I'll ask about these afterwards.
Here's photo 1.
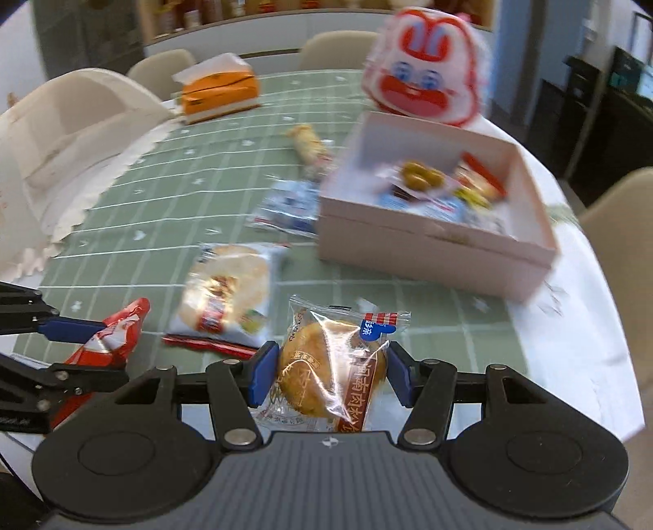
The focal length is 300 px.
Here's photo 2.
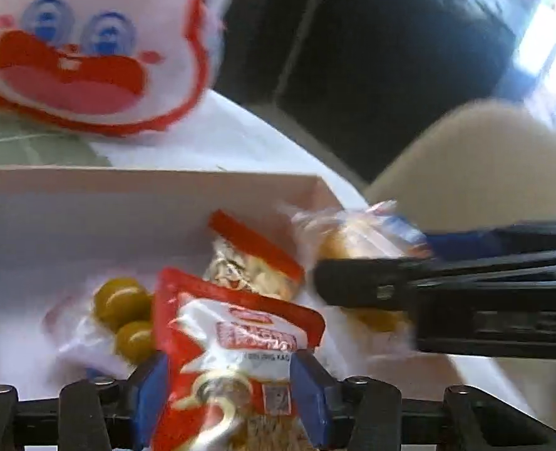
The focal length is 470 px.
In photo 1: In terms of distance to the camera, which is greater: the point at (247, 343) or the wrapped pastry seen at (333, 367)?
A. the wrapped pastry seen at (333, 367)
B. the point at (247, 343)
B.
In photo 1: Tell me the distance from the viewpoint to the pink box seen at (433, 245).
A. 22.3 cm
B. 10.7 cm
A.
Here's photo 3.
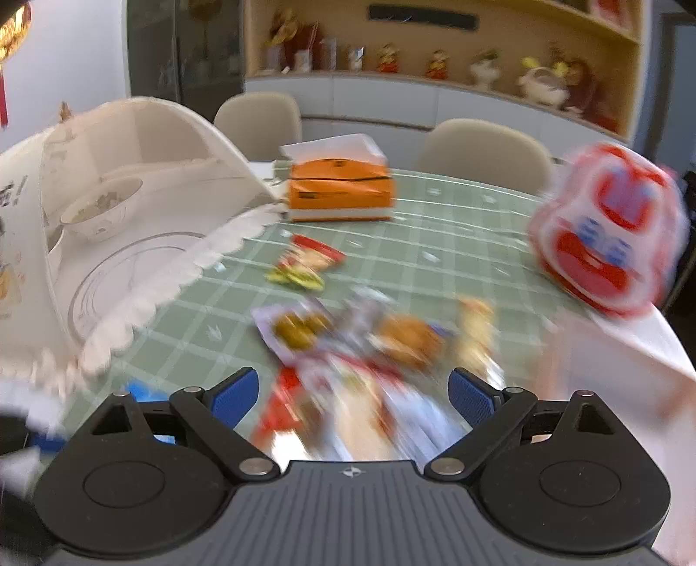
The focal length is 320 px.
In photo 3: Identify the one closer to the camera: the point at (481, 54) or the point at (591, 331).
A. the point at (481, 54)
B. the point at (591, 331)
B.
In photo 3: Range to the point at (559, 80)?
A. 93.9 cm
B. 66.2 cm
A.
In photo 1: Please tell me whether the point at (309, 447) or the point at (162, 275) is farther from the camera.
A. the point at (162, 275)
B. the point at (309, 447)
A.
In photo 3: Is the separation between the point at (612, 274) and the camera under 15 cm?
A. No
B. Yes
A.
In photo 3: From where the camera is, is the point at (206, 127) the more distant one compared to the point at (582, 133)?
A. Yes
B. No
B.
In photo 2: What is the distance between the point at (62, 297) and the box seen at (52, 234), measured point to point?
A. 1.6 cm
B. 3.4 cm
B.
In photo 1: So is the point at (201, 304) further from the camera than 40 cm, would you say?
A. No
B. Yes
A.
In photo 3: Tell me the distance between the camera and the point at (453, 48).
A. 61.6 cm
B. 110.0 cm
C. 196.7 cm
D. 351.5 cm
B.
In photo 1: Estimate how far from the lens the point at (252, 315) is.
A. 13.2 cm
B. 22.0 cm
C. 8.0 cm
B.
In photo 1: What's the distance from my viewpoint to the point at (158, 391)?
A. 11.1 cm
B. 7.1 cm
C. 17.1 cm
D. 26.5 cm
B.
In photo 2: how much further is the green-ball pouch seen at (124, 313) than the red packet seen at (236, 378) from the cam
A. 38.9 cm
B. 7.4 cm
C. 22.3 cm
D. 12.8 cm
B.
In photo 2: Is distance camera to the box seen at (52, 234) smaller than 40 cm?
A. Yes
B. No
A.
